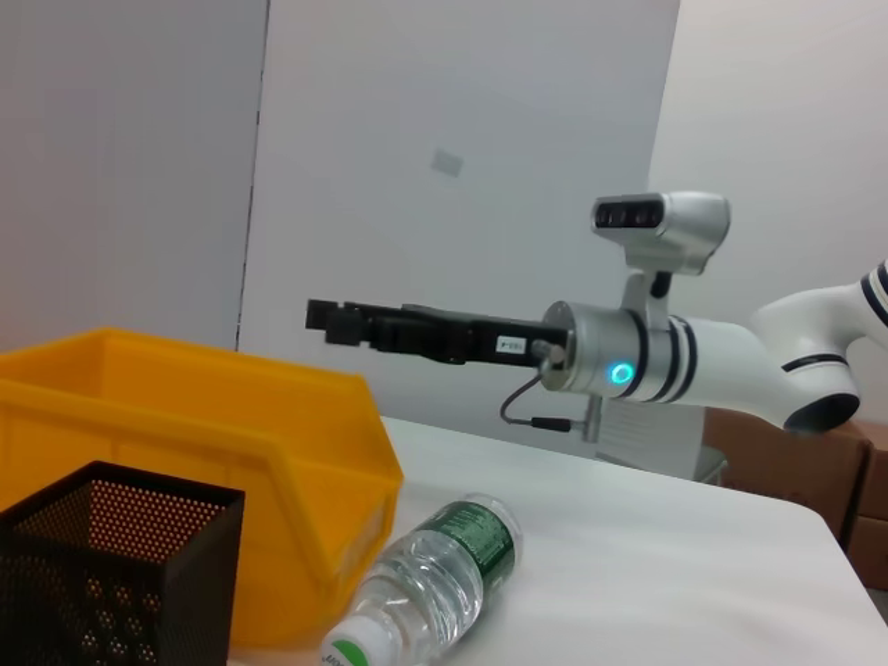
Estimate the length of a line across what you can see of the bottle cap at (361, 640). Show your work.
True size ≈ 3.6 cm
Endpoints: (323, 640), (400, 640)
Size in pixels = 400 - 323 = 77 px
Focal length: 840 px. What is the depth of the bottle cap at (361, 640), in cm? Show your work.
Distance from the camera = focal length · true size / size in pixels = 840 · 3.6 / 77 = 39.3 cm
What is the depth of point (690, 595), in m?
0.575
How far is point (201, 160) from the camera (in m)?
0.774
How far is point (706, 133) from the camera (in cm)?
254.5
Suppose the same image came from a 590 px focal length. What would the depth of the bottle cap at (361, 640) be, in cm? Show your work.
Distance from the camera = focal length · true size / size in pixels = 590 · 3.6 / 77 = 27.6 cm
